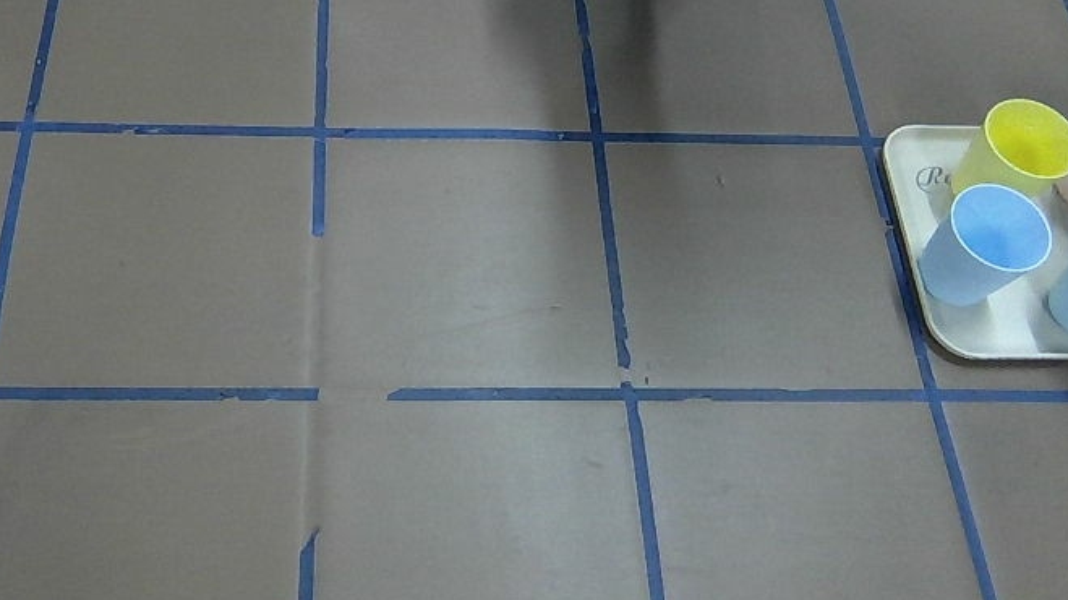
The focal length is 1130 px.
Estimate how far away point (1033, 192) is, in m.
0.896
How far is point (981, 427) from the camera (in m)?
0.863
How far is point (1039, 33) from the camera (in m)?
1.060
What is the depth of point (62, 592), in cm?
77.1
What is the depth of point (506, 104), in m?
0.993
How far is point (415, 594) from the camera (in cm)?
77.9
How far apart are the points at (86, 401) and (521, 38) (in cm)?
49.5
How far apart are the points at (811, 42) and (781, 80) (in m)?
0.050
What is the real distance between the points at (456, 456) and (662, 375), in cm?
17.4
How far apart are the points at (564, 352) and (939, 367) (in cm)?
29.5
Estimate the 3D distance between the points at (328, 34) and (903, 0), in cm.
55.0
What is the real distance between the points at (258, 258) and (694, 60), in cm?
44.0
